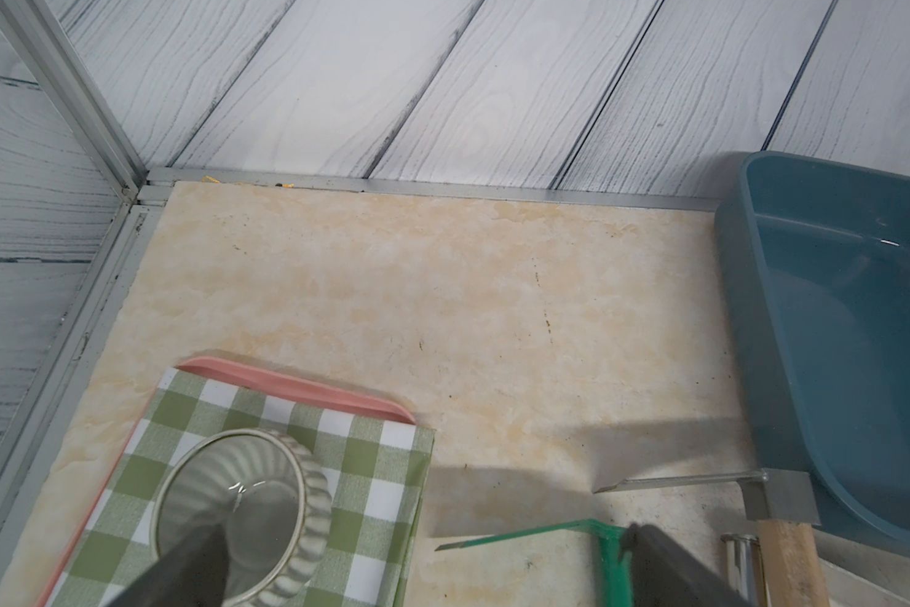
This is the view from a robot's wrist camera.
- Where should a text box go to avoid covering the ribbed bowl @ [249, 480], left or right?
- right
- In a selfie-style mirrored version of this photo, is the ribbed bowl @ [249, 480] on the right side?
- yes
